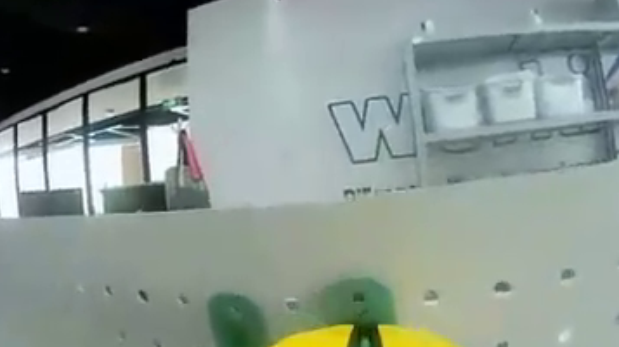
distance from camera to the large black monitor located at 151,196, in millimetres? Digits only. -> 3091
